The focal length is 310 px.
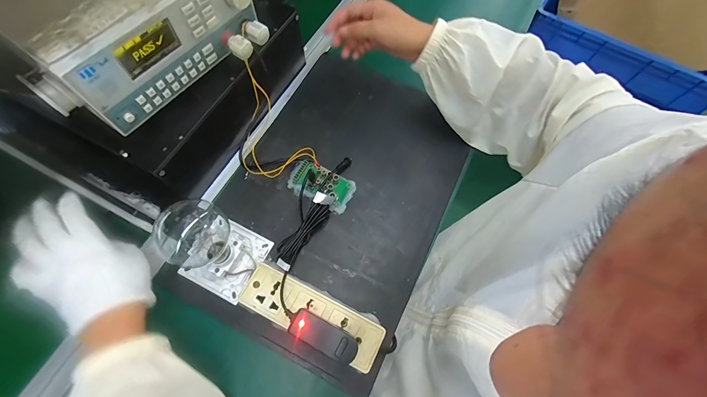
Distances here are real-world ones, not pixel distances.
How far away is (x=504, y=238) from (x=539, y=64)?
0.752 feet

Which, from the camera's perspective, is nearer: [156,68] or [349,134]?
[156,68]

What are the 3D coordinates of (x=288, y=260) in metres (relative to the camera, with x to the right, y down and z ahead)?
(-0.081, 0.078, 0.386)

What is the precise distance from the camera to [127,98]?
317 mm

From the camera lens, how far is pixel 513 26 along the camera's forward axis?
1.015m

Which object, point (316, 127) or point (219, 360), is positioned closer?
point (219, 360)

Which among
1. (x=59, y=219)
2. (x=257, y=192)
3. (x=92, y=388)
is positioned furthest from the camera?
(x=257, y=192)

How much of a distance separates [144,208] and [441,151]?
43.2cm

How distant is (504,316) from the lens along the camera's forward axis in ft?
0.890

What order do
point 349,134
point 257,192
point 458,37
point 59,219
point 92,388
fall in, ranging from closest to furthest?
1. point 92,388
2. point 59,219
3. point 458,37
4. point 257,192
5. point 349,134

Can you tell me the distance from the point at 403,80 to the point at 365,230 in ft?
0.870

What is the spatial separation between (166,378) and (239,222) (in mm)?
195

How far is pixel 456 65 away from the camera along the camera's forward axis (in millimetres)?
403

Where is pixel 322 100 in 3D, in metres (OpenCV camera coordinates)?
(-0.051, -0.163, 0.513)

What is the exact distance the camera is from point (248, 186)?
445 mm

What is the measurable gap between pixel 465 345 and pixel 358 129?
342mm

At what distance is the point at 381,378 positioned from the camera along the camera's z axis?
16.53 inches

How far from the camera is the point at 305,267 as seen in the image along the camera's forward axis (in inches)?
16.02

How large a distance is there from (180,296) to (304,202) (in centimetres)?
19.4

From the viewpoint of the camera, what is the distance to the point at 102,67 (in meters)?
0.282

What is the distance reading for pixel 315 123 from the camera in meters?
0.496

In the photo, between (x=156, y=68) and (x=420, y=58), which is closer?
(x=156, y=68)

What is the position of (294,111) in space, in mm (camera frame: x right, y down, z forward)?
(-94, -139, 497)
